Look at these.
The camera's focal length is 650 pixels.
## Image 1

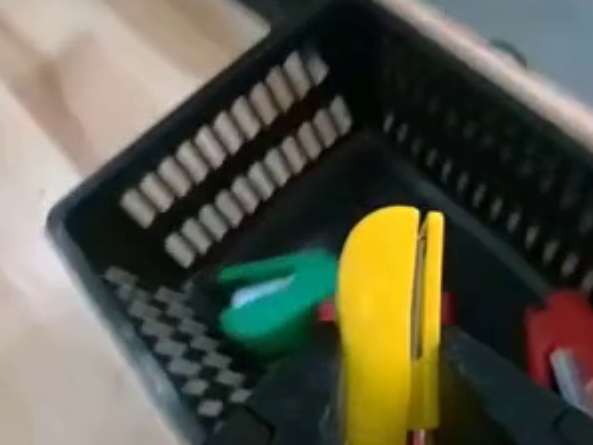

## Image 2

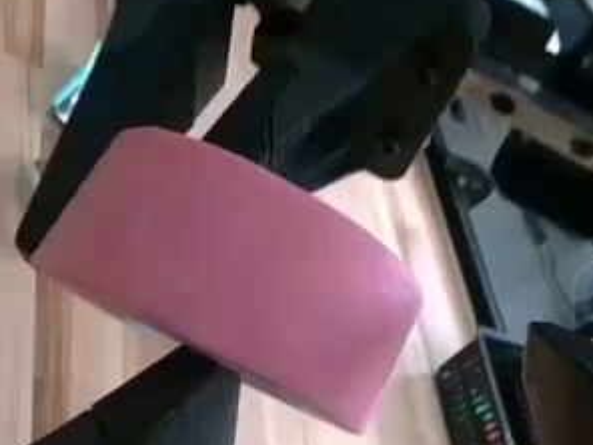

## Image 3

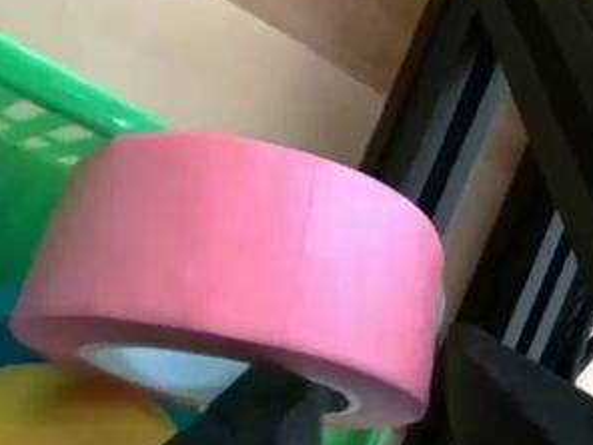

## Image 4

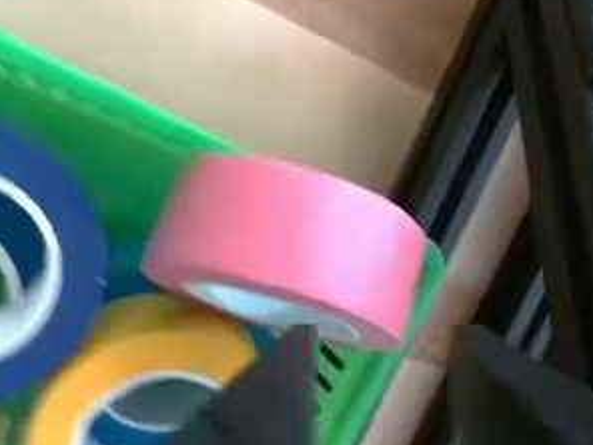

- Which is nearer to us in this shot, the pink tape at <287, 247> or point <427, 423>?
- the pink tape at <287, 247>
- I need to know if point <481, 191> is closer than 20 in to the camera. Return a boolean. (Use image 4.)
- true
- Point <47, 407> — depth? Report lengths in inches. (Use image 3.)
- 4.0 in
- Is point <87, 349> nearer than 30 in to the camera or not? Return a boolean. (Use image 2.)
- true
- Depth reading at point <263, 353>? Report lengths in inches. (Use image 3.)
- 2.9 in
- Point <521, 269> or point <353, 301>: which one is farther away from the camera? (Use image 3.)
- point <521, 269>
